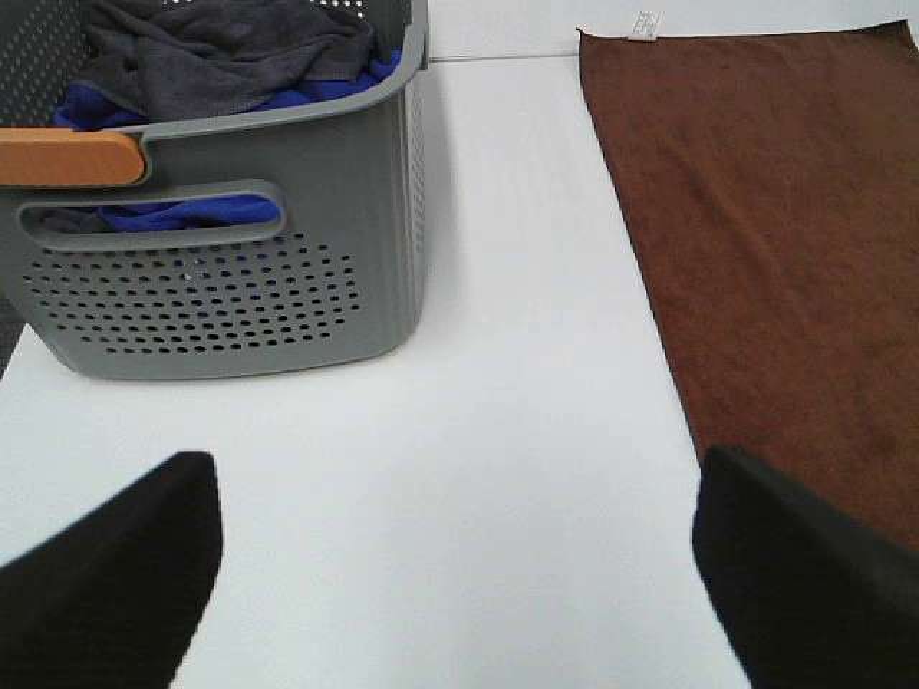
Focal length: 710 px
Input: Robot, how far up or down in your own frame do you need to shift to line up with the orange handle?
[A] up by 0.028 metres [B] down by 0.028 metres
Output: A
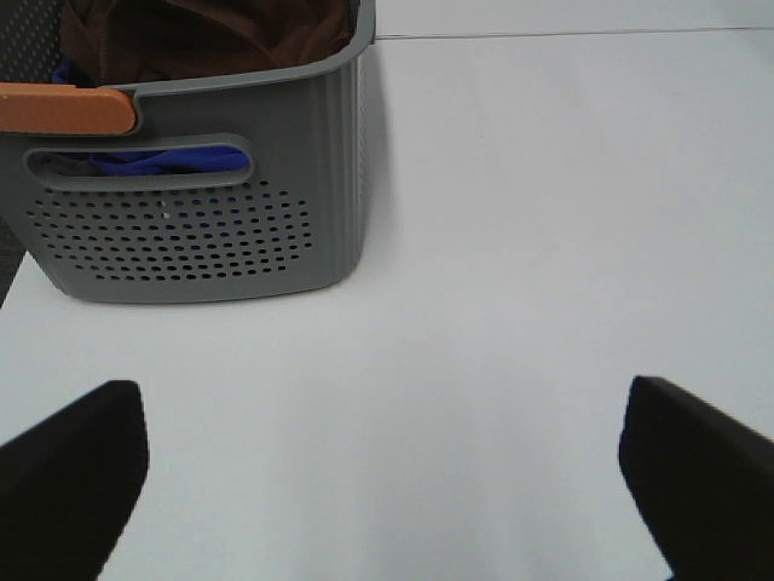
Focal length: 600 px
Input: Robot, how far up or down in your own frame do you need to shift to line up with the orange handle?
[A] up by 0.039 metres [B] down by 0.039 metres
Output: A
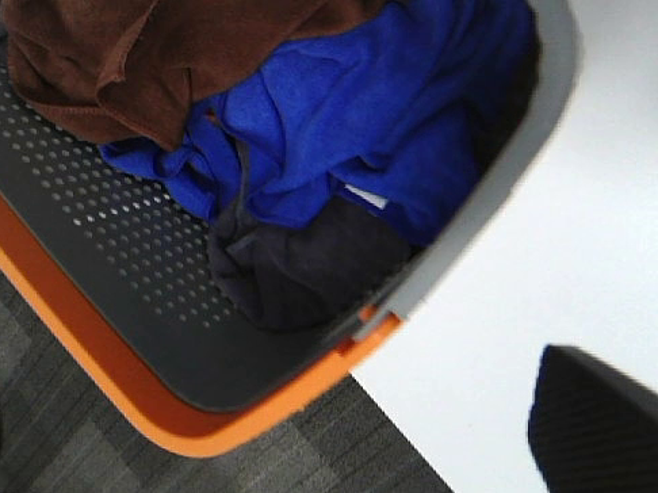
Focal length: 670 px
Input: Robot, how far up or down in your own frame do you need to shift to line up with the brown towel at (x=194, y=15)?
[A] down by 0.046 metres [B] up by 0.046 metres
Output: B
